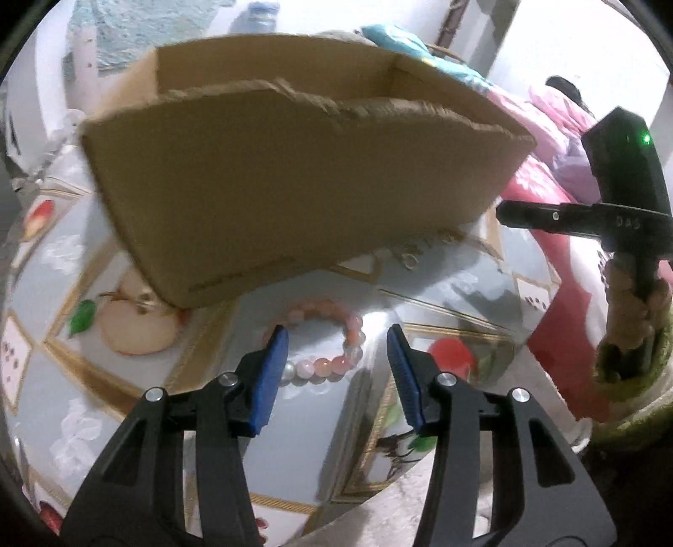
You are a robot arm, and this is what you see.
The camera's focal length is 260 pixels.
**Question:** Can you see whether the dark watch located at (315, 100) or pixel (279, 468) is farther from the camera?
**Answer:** Not in frame.

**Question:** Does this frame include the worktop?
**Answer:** Yep.

